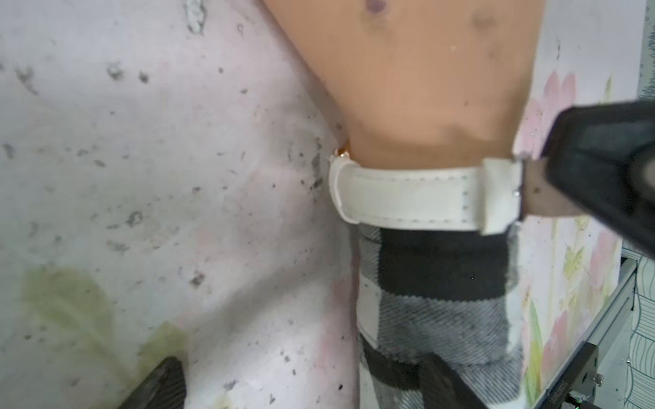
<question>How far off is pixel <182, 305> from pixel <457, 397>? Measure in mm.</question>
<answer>72 mm</answer>
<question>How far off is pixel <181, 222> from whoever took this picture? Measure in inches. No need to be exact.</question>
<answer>3 in</answer>
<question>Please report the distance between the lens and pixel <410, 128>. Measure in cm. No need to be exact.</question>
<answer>9 cm</answer>
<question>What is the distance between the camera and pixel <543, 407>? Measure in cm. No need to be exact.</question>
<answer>29 cm</answer>
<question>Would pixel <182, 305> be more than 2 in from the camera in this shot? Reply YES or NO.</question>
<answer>YES</answer>
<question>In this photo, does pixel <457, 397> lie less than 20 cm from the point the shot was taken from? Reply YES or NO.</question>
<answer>YES</answer>
